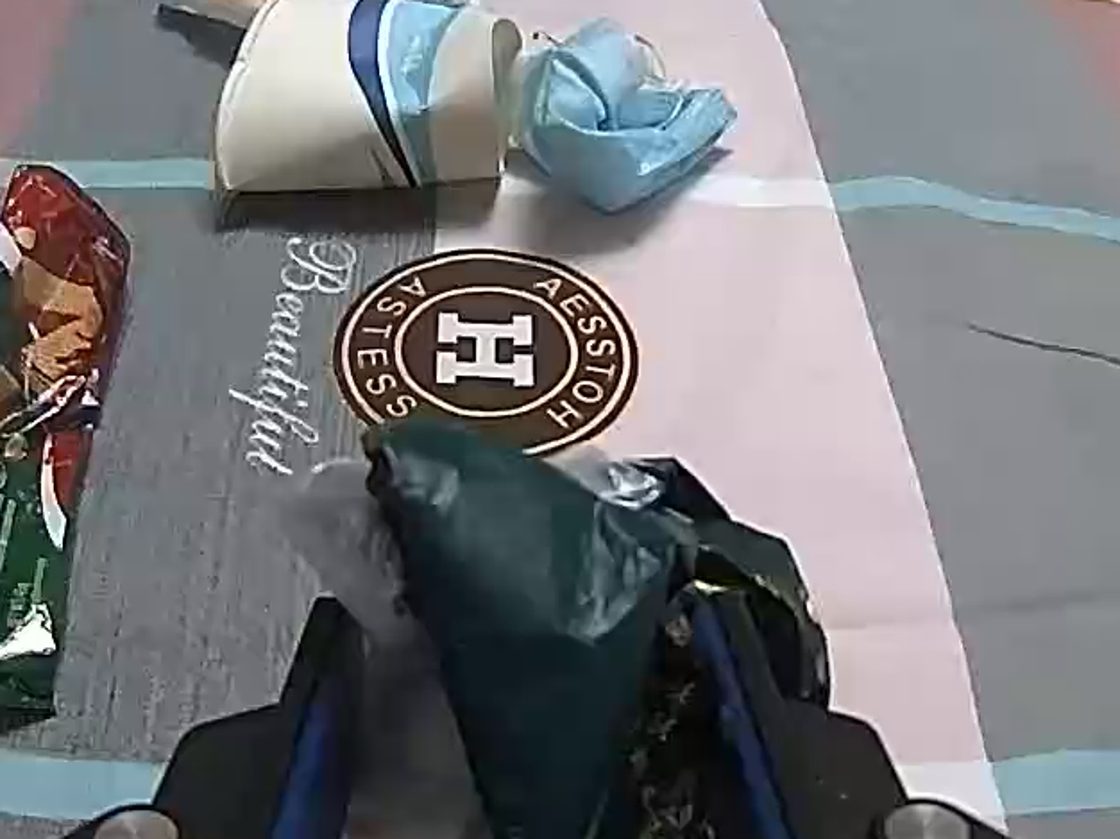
In pixel coordinates with the origin at the top-left and y increasing downward, which has the larger y value: the paper cup near (362, 92) or the green snack packet near (8, 440)?
the green snack packet

Suppose I rotate this shot 90° counterclockwise to make it portrait. Will the blue face mask near (614, 120) sit higher or lower in the frame than the green snack packet near (8, 440)?
higher

From the camera's view, does putting your hand on the left side of the green snack packet near (8, 440) and pushing move the green snack packet near (8, 440) toward the paper cup near (362, 92)?
yes

Which would survive longer if the image were gradually cropped from the right: the blue face mask near (614, 120) or the paper cup near (362, 92)?
the paper cup

